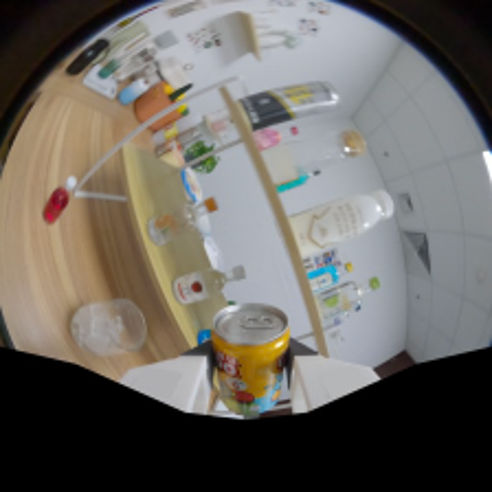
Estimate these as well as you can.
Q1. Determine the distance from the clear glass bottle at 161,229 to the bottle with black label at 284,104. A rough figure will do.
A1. 226 millimeters

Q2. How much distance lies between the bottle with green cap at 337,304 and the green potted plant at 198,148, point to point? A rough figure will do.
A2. 1452 millimeters

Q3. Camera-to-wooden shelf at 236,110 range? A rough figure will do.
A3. 184 millimeters

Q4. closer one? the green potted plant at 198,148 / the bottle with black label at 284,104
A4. the bottle with black label

